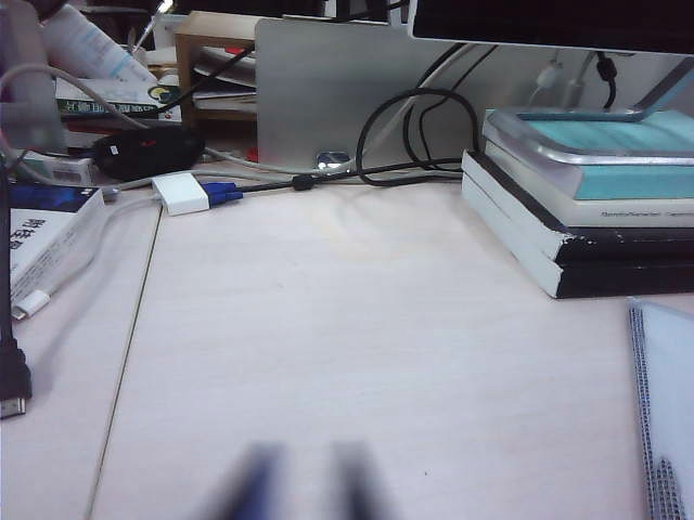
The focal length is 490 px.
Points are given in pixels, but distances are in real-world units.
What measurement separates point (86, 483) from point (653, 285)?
1.405 ft

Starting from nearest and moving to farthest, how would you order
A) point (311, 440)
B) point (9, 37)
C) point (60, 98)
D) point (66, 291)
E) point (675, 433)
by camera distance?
point (311, 440) → point (675, 433) → point (66, 291) → point (9, 37) → point (60, 98)

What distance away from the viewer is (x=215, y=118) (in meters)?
0.59

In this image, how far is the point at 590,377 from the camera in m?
0.33

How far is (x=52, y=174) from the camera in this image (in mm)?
479

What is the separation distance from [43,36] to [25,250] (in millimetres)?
286

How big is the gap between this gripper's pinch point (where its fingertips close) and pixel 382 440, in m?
0.19

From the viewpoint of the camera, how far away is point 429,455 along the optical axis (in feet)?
0.87

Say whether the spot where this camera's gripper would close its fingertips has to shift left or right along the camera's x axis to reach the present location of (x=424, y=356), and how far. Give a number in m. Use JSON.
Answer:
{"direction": "right", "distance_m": 0.055}

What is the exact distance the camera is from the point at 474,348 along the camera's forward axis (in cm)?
34.2

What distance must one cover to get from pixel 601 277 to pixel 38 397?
1.315ft

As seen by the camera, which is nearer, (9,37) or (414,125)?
(9,37)

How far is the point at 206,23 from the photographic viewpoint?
608 millimetres

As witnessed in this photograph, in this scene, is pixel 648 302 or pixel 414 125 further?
pixel 414 125

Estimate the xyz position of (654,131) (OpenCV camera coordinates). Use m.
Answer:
(0.303, -0.132, 0.502)

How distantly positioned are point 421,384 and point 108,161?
15.06 inches

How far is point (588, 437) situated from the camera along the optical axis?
0.28 m

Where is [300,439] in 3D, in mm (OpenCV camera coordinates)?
(-30, 96, 266)

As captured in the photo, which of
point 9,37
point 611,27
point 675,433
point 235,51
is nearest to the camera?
point 675,433

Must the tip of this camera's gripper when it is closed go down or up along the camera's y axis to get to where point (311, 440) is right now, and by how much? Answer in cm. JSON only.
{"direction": "down", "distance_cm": 5.9}

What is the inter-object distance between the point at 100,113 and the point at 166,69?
8.57 inches

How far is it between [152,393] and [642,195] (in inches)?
15.77

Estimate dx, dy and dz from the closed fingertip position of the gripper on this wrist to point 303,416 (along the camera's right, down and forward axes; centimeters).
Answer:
(-2.1, 5.0, 18.4)

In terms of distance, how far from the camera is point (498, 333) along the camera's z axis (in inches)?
14.14

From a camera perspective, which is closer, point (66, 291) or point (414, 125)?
point (66, 291)

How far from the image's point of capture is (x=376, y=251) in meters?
0.44

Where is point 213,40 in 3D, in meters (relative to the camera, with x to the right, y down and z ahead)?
(-0.159, -0.246, 0.549)
